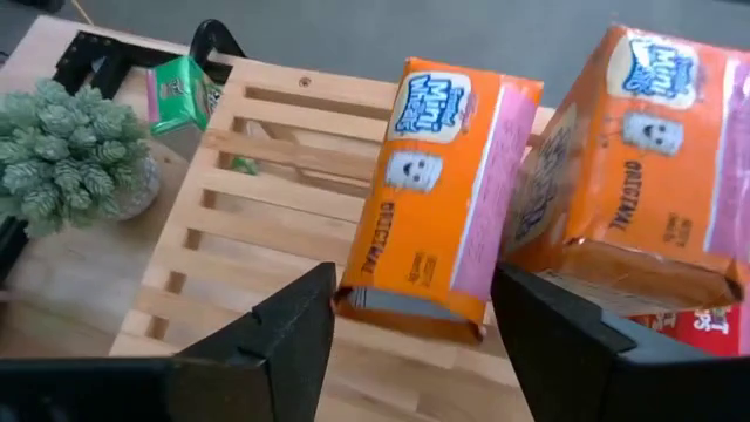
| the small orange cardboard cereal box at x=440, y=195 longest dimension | 7.5 cm |
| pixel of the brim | Not found |
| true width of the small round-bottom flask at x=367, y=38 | Small round-bottom flask not found |
